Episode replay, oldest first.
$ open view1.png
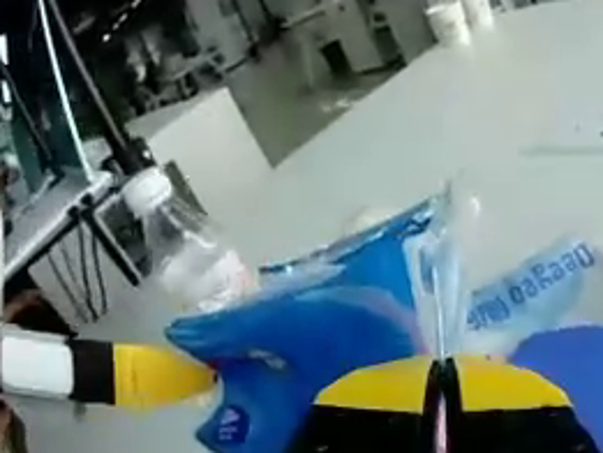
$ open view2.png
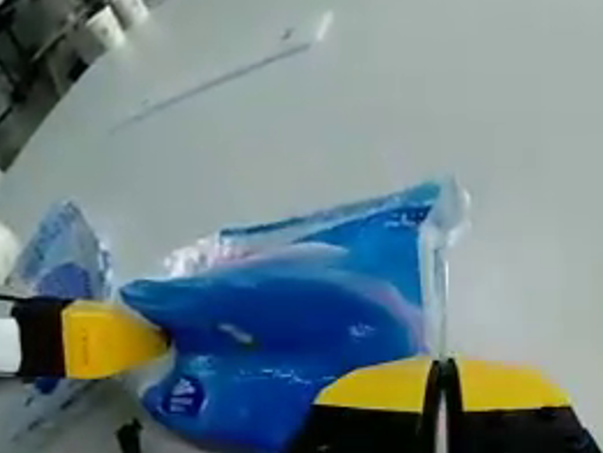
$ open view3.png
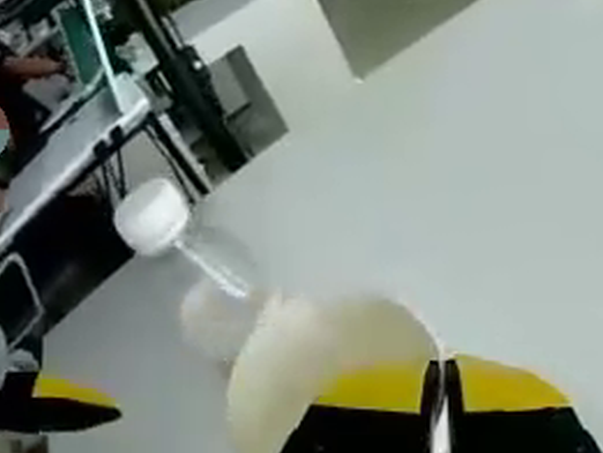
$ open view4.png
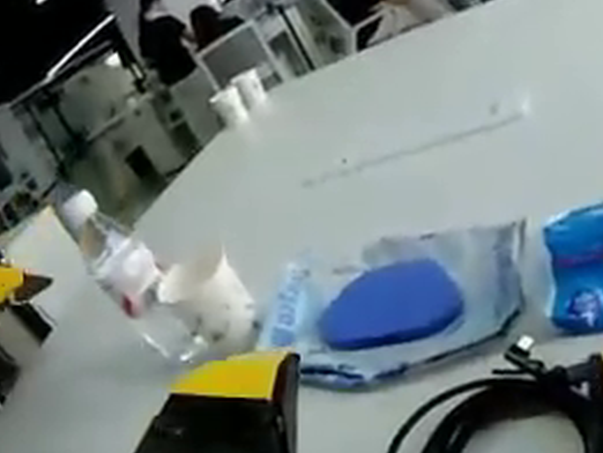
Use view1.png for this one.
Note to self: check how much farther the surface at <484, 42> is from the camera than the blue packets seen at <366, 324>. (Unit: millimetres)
Something like 667 millimeters.
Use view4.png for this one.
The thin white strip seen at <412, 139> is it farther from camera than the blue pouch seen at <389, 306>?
yep
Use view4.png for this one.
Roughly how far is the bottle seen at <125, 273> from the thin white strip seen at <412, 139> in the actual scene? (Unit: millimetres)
355 millimeters
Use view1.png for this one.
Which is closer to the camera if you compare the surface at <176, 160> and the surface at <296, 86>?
The surface at <176, 160>, it seems.
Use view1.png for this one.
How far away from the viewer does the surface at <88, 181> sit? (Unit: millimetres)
Somewhere near 580 millimeters.
